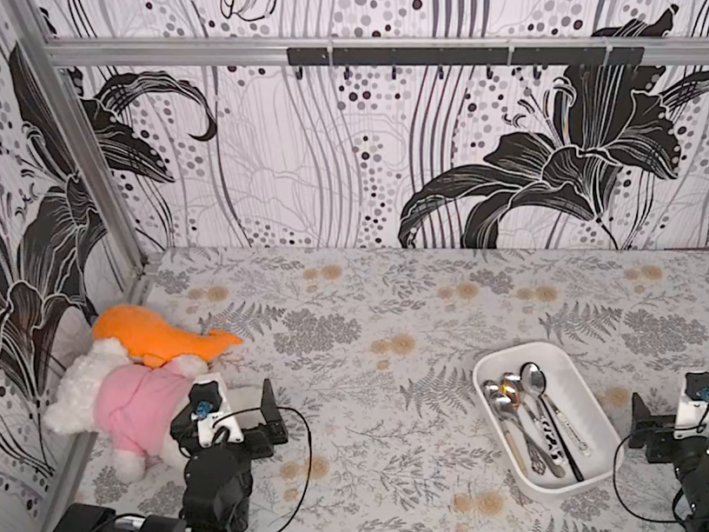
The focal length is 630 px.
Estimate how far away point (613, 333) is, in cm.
111.9
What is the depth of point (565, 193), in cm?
117.0
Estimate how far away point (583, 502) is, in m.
0.917
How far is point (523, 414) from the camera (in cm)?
101.2
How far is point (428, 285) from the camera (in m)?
1.194
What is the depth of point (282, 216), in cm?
120.4
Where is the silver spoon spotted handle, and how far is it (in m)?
(549, 439), 0.958 m
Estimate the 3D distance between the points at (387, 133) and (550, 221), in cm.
36.6
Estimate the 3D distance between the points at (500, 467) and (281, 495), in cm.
32.8
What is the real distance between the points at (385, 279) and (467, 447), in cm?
37.4
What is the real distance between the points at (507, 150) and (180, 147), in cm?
56.3
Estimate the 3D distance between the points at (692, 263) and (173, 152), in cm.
98.2
